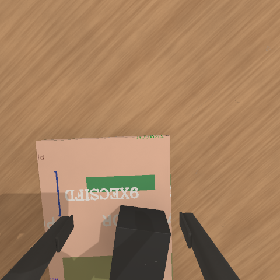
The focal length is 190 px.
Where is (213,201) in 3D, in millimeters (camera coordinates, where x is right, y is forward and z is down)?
(76, 193, 64)

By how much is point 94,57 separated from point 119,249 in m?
0.168

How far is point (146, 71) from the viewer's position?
0.177m

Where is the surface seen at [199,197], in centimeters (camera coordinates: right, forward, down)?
(6.1, 19.2, 5.9)

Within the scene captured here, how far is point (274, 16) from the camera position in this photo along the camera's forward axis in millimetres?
173

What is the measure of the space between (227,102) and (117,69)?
11.0 cm

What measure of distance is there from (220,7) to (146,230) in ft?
0.675

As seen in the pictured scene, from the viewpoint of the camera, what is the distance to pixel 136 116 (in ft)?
0.597

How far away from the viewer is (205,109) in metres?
0.182

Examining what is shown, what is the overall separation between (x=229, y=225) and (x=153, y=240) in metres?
0.099

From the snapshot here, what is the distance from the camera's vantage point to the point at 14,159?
18.5cm

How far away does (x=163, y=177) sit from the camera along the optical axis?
0.178m

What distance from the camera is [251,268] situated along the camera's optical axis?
20.2 centimetres

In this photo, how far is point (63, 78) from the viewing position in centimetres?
17.7
